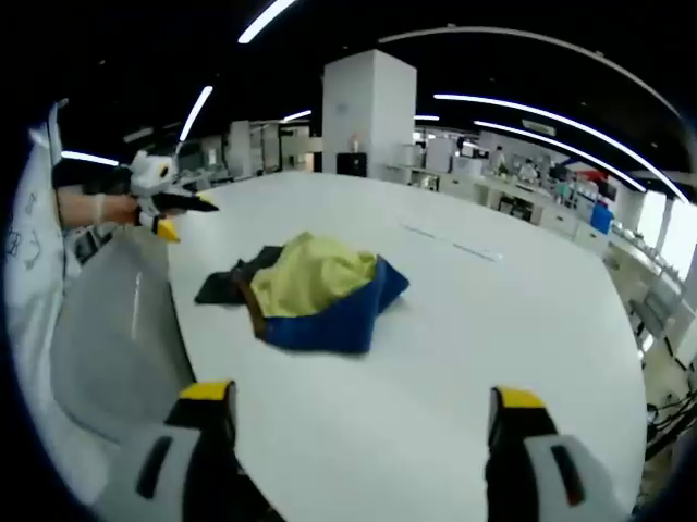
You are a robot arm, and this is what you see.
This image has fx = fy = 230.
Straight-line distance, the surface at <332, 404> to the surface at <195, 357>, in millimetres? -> Straight line: 189 millimetres.
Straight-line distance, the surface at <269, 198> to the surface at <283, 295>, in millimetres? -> Straight line: 786 millimetres.
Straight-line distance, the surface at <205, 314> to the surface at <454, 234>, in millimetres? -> Straight line: 619 millimetres.
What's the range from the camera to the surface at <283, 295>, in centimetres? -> It's 31.3 centimetres away.
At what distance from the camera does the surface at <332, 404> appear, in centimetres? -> 20.1 centimetres from the camera.
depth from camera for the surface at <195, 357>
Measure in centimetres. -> It's 22.8 centimetres away.
